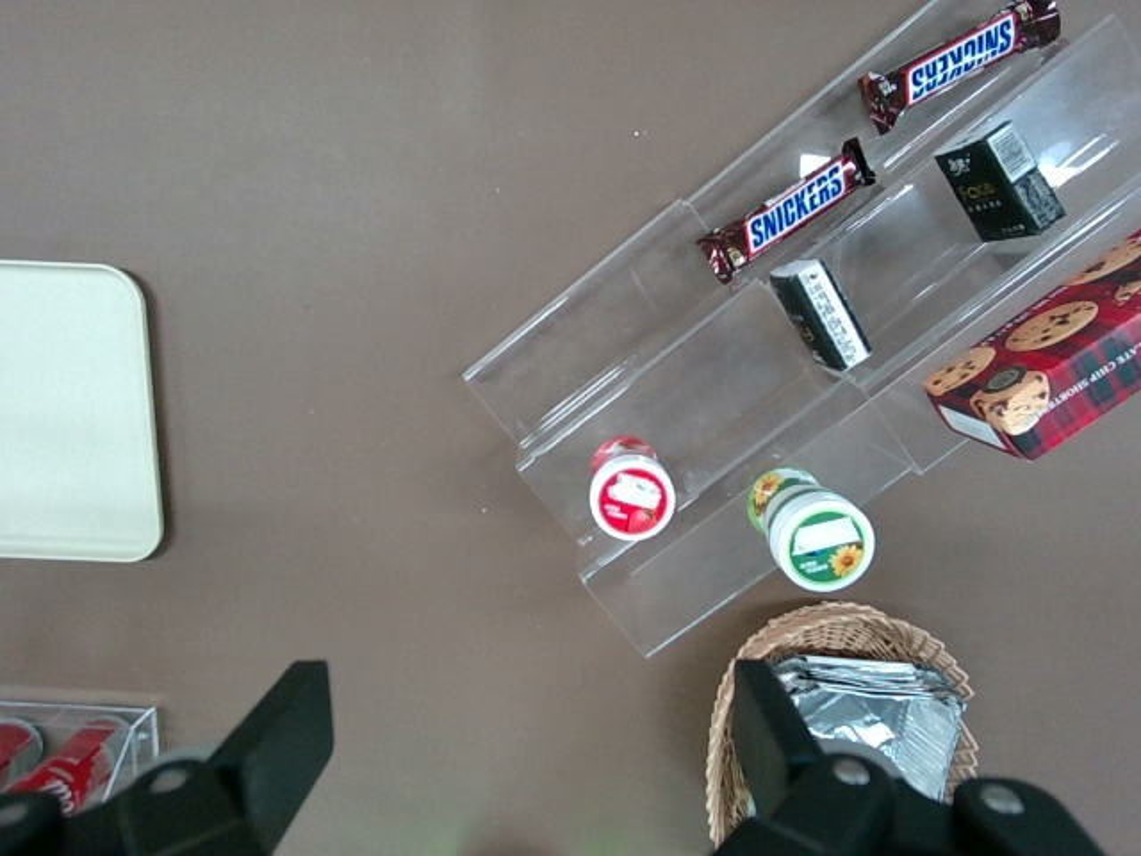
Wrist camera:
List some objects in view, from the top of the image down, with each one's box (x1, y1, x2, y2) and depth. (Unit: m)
- clear plastic tray: [467, 16, 1141, 654]; 0.604 m
- chocolate bar: [697, 137, 875, 284]; 0.506 m
- white round container: [588, 437, 676, 542]; 0.406 m
- white round container: [749, 469, 875, 592]; 0.372 m
- wicker basket: [706, 601, 979, 845]; 0.623 m
- silver foil packet: [774, 656, 966, 801]; 0.581 m

